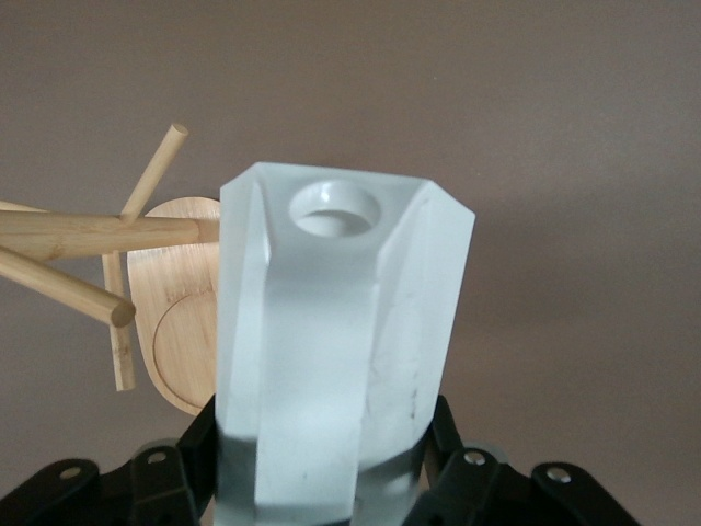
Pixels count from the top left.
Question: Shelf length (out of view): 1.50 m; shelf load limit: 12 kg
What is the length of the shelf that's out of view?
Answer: 1.50 m

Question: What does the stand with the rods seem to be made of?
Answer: It seems to be made of light-coloured wood.

Question: Next: the point at (x=115, y=206) or the spot at (x=340, y=329), which is closer to the camera?
Answer: the spot at (x=340, y=329)

Question: Checking: how far is the point at (x=455, y=436) from my camera right now? [cm]
Answer: ~13 cm

Question: Of the point at (x=10, y=196) and the point at (x=457, y=247), which has the smaller depth?
Answer: the point at (x=457, y=247)

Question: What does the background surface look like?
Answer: It is a plain, smooth, brownish-grey surface.

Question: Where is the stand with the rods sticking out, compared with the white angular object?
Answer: It is to the left of the white angular object and partly hidden behind it.

Question: How far does the camera sit from the pegs at (x=77, y=236)? [cm]
Answer: ~22 cm

